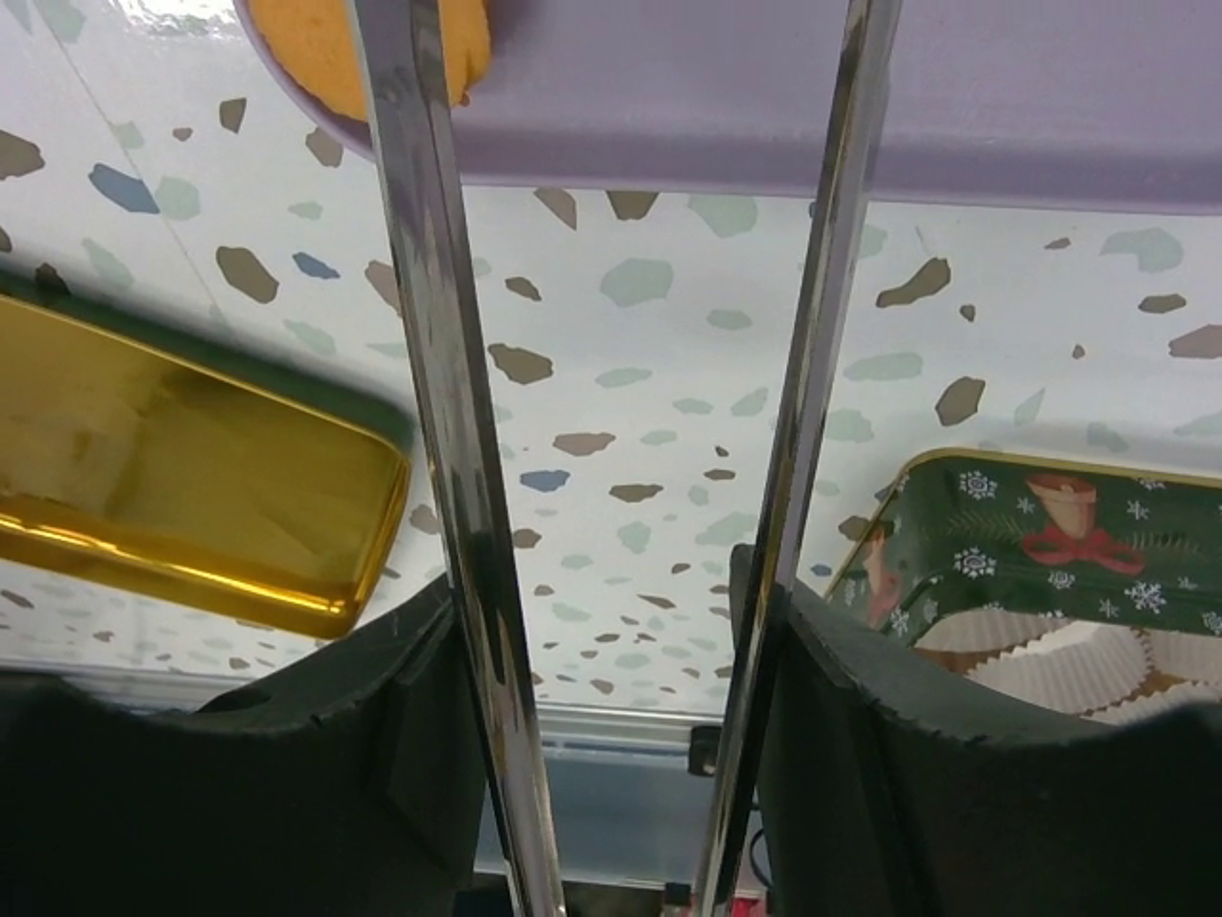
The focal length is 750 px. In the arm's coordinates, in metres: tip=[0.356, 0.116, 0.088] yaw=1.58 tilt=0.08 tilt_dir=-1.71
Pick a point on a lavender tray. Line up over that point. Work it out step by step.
Lavender tray: pixel (1037, 104)
Spot straight below the gripper: (645, 310)
Gap right in the picture ≈ 0.078 m
Gap up in the picture ≈ 0.060 m
Picture right, in the arm's axes = (cos(yaw), sin(yaw)) = (cos(1.58), sin(1.58)) = (-0.009, 1.000)
Picture up, in the arm's axes = (-sin(yaw), cos(yaw)) = (-1.000, -0.009)
Move = gap right * picture right + gap up * picture up = 0.078 * (-0.009, 1.000) + 0.060 * (-1.000, -0.009) = (-0.061, 0.077) m
New position = tip + move = (0.356, 0.116) + (-0.061, 0.077) = (0.295, 0.193) m
Distance to move = sqrt((-0.061)^2 + 0.077^2) = 0.098 m
Lined up before moving (within 0.02 m)? 0.098 >= 0.02, so no
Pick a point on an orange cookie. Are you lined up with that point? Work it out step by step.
Orange cookie: pixel (308, 33)
Spot straight below the gripper: (645, 310)
Gap right in the picture ≈ -0.058 m
Gap up in the picture ≈ 0.076 m
Picture right, in the arm's axes = (cos(yaw), sin(yaw)) = (cos(1.58), sin(1.58)) = (-0.009, 1.000)
Picture up, in the arm's axes = (-sin(yaw), cos(yaw)) = (-1.000, -0.009)
Move = gap right * picture right + gap up * picture up = -0.058 * (-0.009, 1.000) + 0.076 * (-1.000, -0.009) = (-0.075, -0.059) m
New position = tip + move = (0.356, 0.116) + (-0.075, -0.059) = (0.281, 0.057) m
Distance to move = sqrt((-0.075)^2 + (-0.059)^2) = 0.095 m
Lined up (within 0.02 m)? 0.095 >= 0.02, so no
